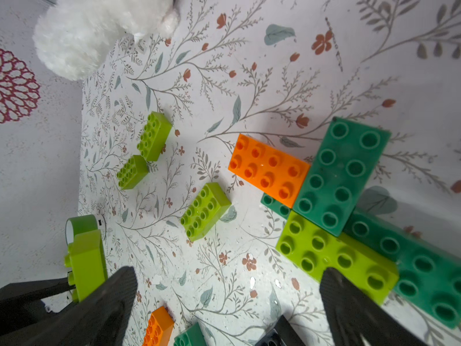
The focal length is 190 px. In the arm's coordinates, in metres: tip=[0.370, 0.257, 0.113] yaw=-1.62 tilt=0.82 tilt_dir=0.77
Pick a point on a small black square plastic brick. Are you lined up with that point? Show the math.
Small black square plastic brick: pixel (281, 335)
Spot straight below the gripper: (278, 249)
Error right in the picture ~ -0.010 m
Error up in the picture ~ -0.077 m
Picture right, in the arm's axes = (cos(yaw), sin(yaw)) = (cos(-1.62), sin(-1.62)) = (-0.049, -0.999)
Picture up, in the arm's axes = (-sin(yaw), cos(yaw)) = (0.999, -0.049)
Move = error right * picture right + error up * picture up = -0.010 * (-0.049, -0.999) + (-0.077) * (0.999, -0.049) = (-0.076, 0.014) m
Goal = tip + move = (0.370, 0.257) + (-0.076, 0.014) = (0.294, 0.271) m
Distance to move = sqrt((-0.076)**2 + 0.014**2) = 0.077 m
Lined up (within 0.02 m)? 0.077 >= 0.02, so no
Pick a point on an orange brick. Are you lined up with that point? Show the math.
Orange brick: pixel (275, 172)
Spot straight below the gripper: (278, 249)
Error right in the picture ~ -0.002 m
Error up in the picture ~ 0.052 m
Picture right, in the arm's axes = (cos(yaw), sin(yaw)) = (cos(-1.62), sin(-1.62)) = (-0.049, -0.999)
Picture up, in the arm's axes = (-sin(yaw), cos(yaw)) = (0.999, -0.049)
Move = error right * picture right + error up * picture up = -0.002 * (-0.049, -0.999) + 0.052 * (0.999, -0.049) = (0.052, -0.001) m
Goal = tip + move = (0.370, 0.257) + (0.052, -0.001) = (0.422, 0.256) m
Distance to move = sqrt(0.052**2 + (-0.001)**2) = 0.052 m
Lined up (within 0.02 m)? 0.052 >= 0.02, so no
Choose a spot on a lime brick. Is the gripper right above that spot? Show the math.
Lime brick: pixel (316, 250)
Spot straight below the gripper: (278, 249)
Error right in the picture ~ 0.027 m
Error up in the picture ~ 0.004 m
Picture right, in the arm's axes = (cos(yaw), sin(yaw)) = (cos(-1.62), sin(-1.62)) = (-0.049, -0.999)
Picture up, in the arm's axes = (-sin(yaw), cos(yaw)) = (0.999, -0.049)
Move = error right * picture right + error up * picture up = 0.027 * (-0.049, -0.999) + 0.004 * (0.999, -0.049) = (0.003, -0.027) m
Goal = tip + move = (0.370, 0.257) + (0.003, -0.027) = (0.373, 0.230) m
Distance to move = sqrt(0.003**2 + (-0.027)**2) = 0.027 m
Lined up (within 0.02 m)? 0.027 >= 0.02, so no
